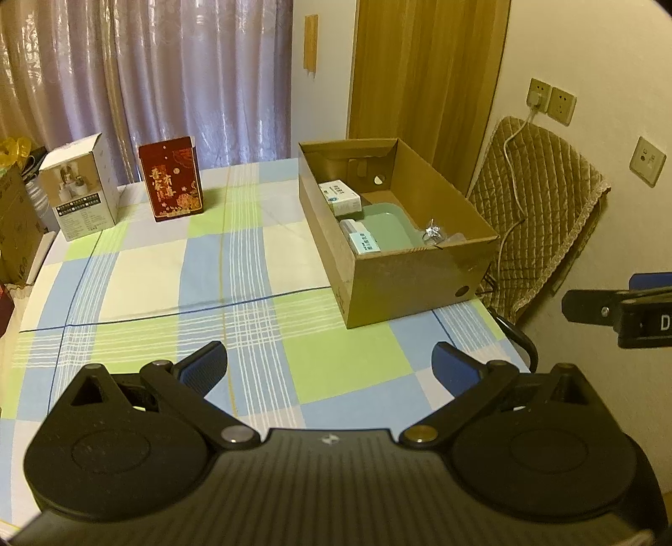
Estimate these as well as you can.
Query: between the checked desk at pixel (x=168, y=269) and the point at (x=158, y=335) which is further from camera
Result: checked desk at pixel (x=168, y=269)
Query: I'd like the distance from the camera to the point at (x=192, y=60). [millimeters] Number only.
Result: 1122
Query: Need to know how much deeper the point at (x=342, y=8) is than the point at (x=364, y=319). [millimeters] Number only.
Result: 210
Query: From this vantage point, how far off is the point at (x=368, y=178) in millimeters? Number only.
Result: 634
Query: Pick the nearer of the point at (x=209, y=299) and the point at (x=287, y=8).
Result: point at (x=209, y=299)
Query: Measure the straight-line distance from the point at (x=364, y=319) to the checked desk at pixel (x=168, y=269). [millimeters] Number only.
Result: 325
